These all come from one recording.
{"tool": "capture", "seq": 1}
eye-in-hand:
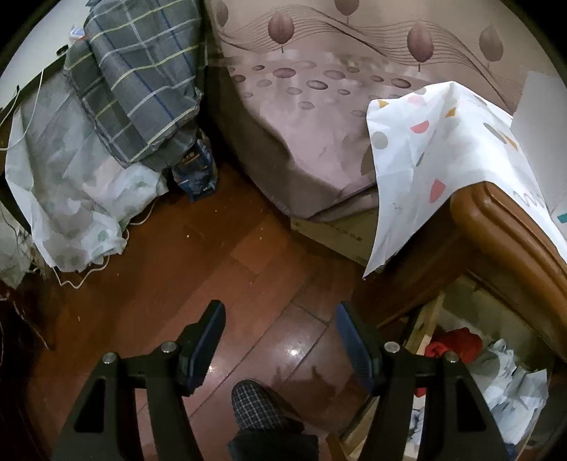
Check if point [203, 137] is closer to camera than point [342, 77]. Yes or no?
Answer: No.
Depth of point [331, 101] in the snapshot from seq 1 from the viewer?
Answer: 40.3 centimeters.
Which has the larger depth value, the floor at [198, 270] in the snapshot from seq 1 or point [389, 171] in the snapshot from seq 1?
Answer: The floor at [198, 270] in the snapshot from seq 1.
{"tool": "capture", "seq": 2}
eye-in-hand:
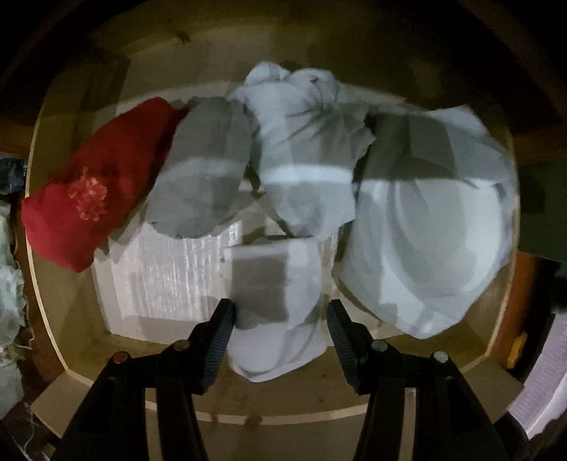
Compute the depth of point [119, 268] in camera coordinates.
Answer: 15.5 centimeters.
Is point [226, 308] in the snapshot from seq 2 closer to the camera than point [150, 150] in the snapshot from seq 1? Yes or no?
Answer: Yes.
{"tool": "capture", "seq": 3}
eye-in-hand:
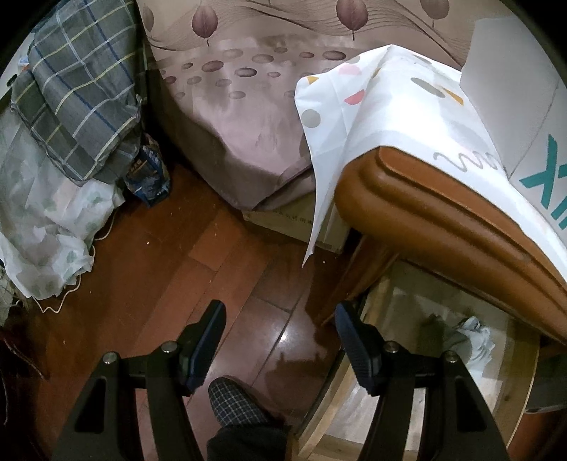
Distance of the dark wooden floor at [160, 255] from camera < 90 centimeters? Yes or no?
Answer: Yes.
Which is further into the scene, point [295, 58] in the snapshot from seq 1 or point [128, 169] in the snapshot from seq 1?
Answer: Point [128, 169] in the snapshot from seq 1.
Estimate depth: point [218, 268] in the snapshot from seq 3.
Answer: 61.1 centimeters.
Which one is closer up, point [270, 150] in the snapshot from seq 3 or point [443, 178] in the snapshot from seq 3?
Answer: Point [443, 178] in the snapshot from seq 3.
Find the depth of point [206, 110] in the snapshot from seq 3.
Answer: 41.8 centimeters.
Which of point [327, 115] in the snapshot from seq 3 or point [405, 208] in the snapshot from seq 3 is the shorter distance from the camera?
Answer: Point [405, 208] in the snapshot from seq 3.
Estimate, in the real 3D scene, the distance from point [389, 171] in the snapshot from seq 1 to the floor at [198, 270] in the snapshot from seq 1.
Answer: 59.6 centimeters.
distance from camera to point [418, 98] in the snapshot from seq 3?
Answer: 10.6 centimeters.
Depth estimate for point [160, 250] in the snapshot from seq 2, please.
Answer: 15.5 centimeters.
